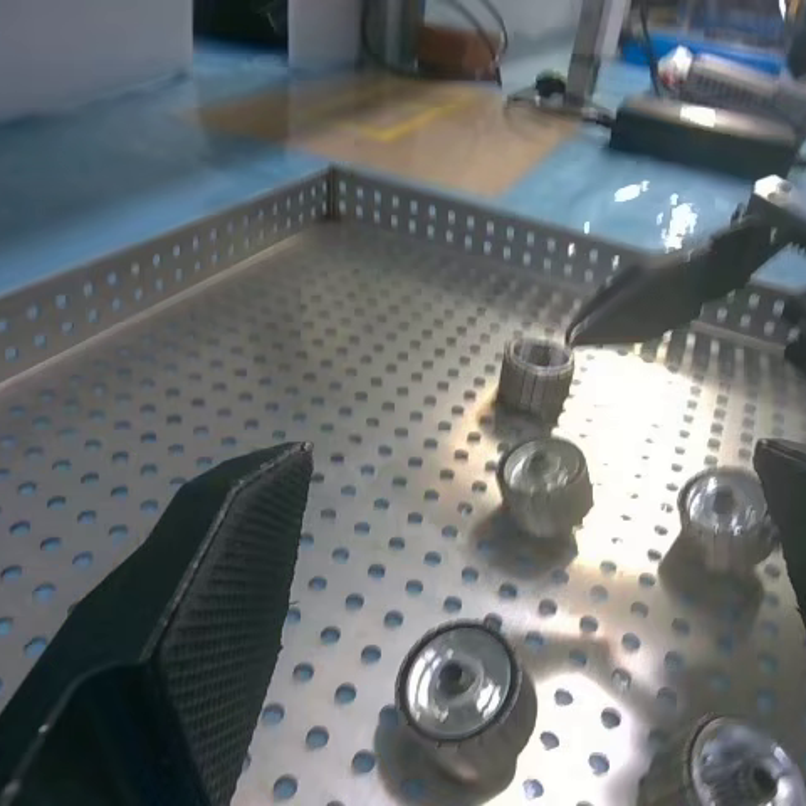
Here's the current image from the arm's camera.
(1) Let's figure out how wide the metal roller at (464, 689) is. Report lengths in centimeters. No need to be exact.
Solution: 4 cm
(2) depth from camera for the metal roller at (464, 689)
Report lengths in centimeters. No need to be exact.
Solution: 19 cm
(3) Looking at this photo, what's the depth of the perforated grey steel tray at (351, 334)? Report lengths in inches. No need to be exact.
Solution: 15 in
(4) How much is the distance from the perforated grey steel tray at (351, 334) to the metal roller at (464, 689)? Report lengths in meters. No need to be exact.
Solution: 0.23 m
